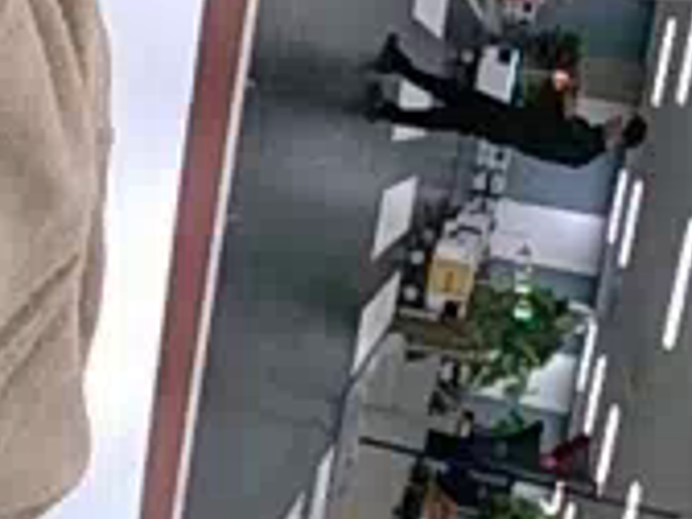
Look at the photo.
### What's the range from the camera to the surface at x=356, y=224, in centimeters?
It's roughly 593.4 cm from the lens.

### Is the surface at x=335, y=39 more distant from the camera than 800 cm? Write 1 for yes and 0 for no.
0

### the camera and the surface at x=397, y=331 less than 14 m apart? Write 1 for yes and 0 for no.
1

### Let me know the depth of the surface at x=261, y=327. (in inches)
It's 162.4 in away.

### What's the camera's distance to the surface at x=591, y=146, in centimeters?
Maybe 509.9 cm.

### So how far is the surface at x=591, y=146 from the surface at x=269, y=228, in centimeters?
The distance is about 214.6 cm.

